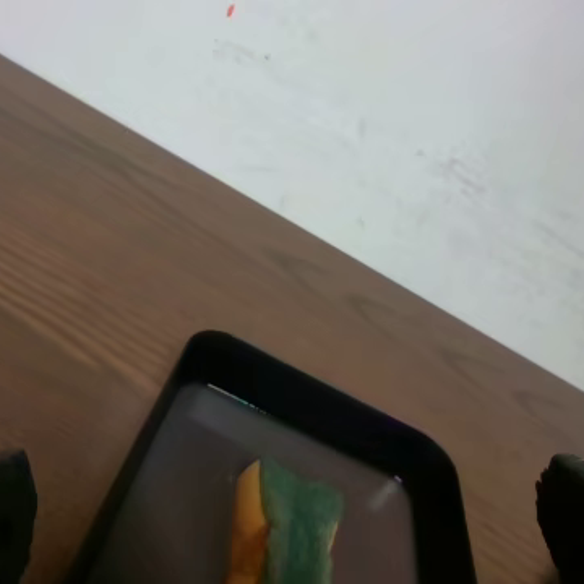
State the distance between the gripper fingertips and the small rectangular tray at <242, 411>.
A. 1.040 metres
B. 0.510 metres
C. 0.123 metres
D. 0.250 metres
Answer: D
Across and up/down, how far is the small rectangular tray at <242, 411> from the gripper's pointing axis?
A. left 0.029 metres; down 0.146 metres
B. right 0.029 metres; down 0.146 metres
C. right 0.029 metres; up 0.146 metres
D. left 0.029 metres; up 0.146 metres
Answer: A
